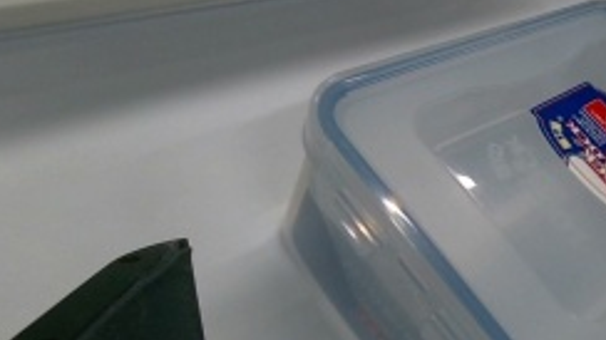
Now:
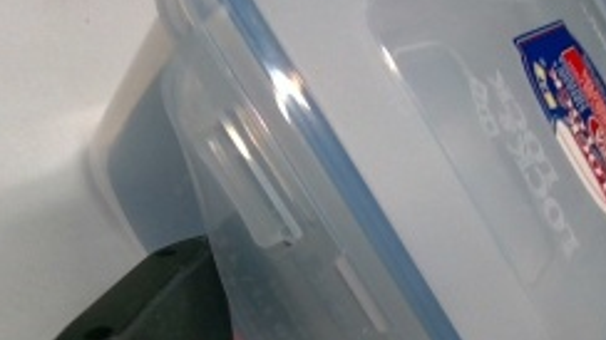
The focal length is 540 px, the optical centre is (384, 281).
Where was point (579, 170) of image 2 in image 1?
[593, 187]
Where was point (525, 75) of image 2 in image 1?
[540, 131]
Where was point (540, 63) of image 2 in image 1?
[556, 119]
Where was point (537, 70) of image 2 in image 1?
[553, 125]
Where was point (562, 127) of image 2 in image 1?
[576, 160]
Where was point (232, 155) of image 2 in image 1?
[343, 215]
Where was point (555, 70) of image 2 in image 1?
[573, 121]
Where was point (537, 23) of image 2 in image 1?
[557, 91]
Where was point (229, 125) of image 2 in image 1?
[339, 200]
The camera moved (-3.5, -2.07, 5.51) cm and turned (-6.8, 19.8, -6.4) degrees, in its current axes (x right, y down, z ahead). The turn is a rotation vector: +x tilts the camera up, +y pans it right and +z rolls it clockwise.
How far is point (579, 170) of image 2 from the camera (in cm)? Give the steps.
In image 1: (593, 187)
Lens distortion: small
Without the rotation = (593, 187) rotated by (6.8, -19.8, 6.4) degrees = (412, 141)
Parallax in x = 412 - 579 = -167 px
Pixels from centre = 412 - 384 = 28 px
Depth = (focal length * move right - pixels from centre * move ahead) / parallax = (540 * (-3.5) - 28 * 5.51) / (-167) = (-1890 - 154.28) / (-167) = -2044.28 / (-167) = 12.2 cm
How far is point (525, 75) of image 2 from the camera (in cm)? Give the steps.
In image 1: (540, 131)
Lens distortion: small
Without the rotation = (540, 131) rotated by (6.8, -19.8, 6.4) degrees = (371, 75)
Parallax in x = 371 - 525 = -154 px
Pixels from centre = 371 - 384 = -13 px
Depth = (focal length * move right - pixels from centre * move ahead) / parallax = (540 * (-3.5) - (-13) * 5.51) / (-154) = (-1890 - (-71.63)) / (-154) = -1818.37 / (-154) = 11.8 cm
